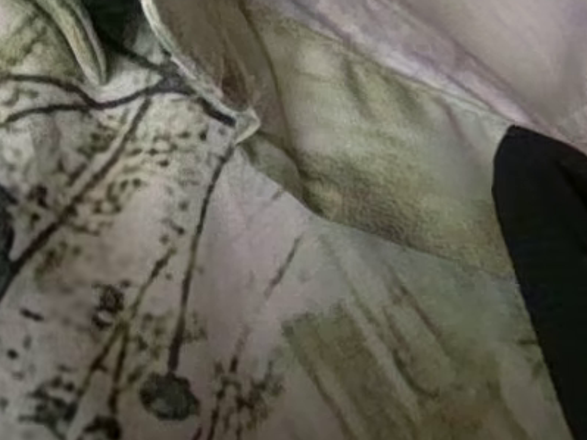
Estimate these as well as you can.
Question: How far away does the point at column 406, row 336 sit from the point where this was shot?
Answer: 17.3 cm.

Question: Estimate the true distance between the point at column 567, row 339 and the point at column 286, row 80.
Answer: 7.1 cm.

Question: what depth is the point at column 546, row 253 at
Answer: 12.4 cm.

